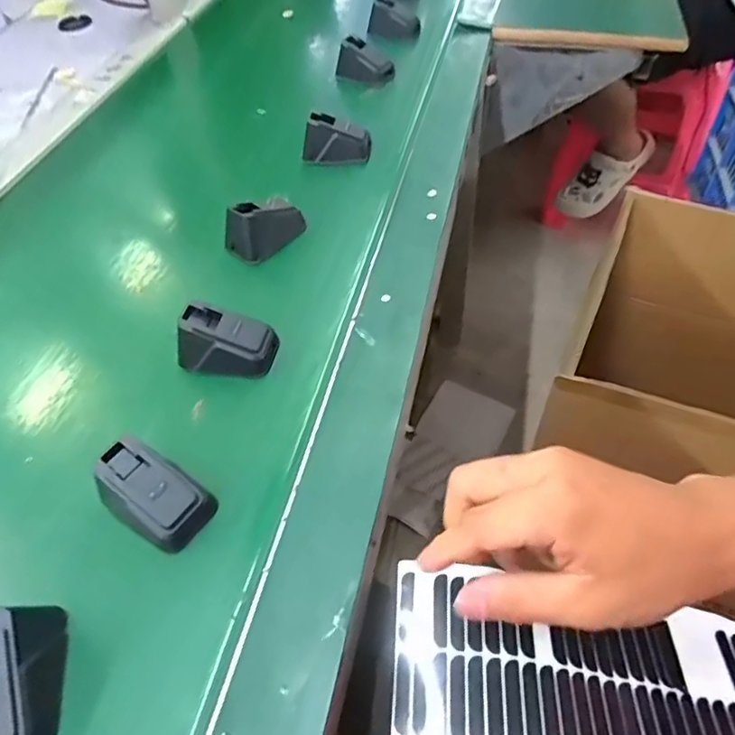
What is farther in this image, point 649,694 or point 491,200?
point 491,200

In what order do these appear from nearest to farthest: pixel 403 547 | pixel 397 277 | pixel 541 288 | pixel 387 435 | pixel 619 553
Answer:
pixel 619 553
pixel 387 435
pixel 397 277
pixel 403 547
pixel 541 288

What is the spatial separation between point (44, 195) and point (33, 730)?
3.451 ft

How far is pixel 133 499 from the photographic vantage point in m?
0.321

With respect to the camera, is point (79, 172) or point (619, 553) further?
point (79, 172)

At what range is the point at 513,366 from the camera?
1297 millimetres

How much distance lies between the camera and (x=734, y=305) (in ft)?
2.619

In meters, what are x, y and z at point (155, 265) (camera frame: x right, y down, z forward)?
(-0.460, -0.221, 1.224)

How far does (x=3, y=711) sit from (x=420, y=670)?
0.197 metres

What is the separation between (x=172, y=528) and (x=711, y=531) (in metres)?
0.273

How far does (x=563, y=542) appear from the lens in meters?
0.243

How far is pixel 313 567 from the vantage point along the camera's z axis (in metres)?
0.317

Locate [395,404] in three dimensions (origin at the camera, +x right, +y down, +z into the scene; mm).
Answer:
(19, 25, 379)

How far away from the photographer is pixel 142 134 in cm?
105.3

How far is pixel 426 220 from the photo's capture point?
0.504 metres

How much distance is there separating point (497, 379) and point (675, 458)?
0.715 m

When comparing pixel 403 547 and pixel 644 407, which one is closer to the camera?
pixel 644 407

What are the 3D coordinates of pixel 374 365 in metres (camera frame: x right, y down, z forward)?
(0.005, -0.002, 0.403)

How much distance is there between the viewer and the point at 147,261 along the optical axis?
3.994ft

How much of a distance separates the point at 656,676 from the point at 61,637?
316 millimetres

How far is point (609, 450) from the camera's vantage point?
0.604m

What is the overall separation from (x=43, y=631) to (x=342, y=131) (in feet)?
1.593

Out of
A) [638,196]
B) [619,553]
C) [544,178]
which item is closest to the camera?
[619,553]
